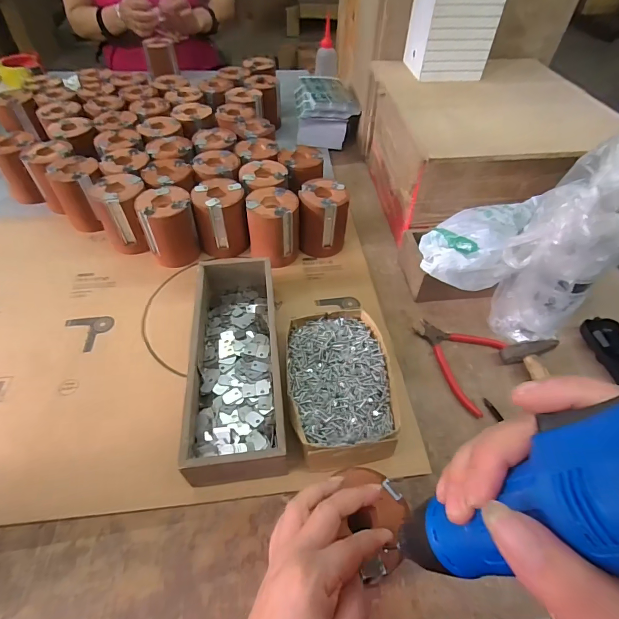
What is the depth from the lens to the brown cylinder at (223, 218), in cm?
61.0
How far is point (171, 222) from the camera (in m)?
0.559
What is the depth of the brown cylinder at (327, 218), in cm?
61.3
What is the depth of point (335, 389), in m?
0.418
